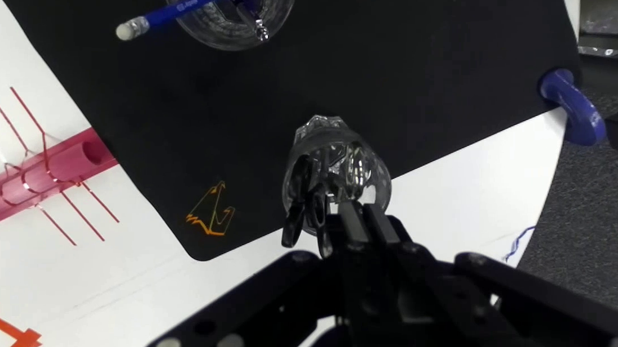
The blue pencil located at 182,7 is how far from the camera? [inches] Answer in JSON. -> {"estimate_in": 8.6}
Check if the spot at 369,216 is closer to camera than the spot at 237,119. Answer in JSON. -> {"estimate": true}
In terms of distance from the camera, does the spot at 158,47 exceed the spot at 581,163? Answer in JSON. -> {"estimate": false}
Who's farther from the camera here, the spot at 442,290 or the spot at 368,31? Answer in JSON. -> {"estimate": "spot at 368,31"}
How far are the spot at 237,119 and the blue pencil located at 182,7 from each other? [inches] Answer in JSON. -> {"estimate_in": 6.4}
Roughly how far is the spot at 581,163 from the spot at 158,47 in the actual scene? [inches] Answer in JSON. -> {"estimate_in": 51.8}
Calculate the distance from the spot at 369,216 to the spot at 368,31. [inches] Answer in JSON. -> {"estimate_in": 9.6}
